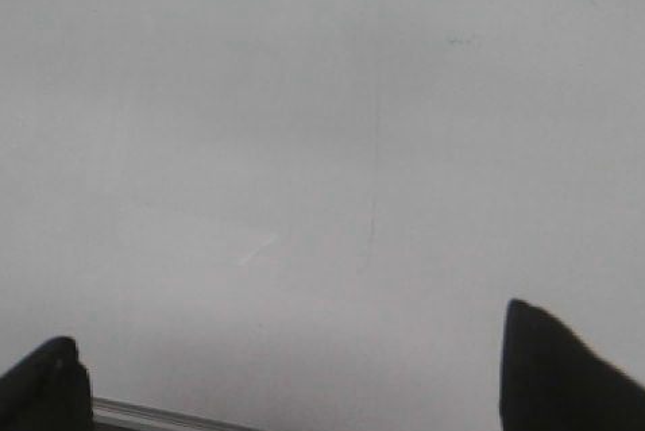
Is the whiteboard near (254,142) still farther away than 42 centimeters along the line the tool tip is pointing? No
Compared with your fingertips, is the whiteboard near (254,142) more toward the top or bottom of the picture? The whiteboard near (254,142) is nearer the top of the picture than the fingertips.
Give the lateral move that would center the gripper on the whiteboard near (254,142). My estimate is 2.0 centimeters to the left.
